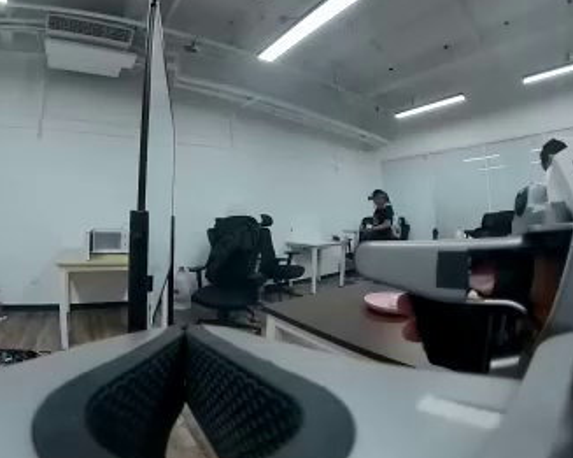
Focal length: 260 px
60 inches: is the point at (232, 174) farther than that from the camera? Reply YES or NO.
YES
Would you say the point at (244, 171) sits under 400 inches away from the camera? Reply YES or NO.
YES
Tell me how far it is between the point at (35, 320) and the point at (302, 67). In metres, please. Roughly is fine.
About 5.54 metres apart.
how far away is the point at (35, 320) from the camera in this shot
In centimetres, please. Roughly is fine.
Maybe 192 centimetres.
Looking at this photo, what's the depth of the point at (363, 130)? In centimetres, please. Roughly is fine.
529 centimetres from the camera.
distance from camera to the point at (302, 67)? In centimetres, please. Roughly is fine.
I'd estimate 440 centimetres.
